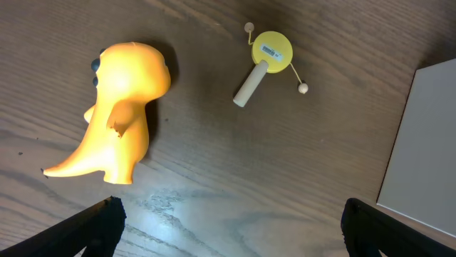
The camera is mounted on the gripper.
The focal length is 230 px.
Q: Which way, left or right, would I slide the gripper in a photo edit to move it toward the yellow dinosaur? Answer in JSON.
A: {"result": "left"}
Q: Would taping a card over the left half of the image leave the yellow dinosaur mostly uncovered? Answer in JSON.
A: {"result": "no"}
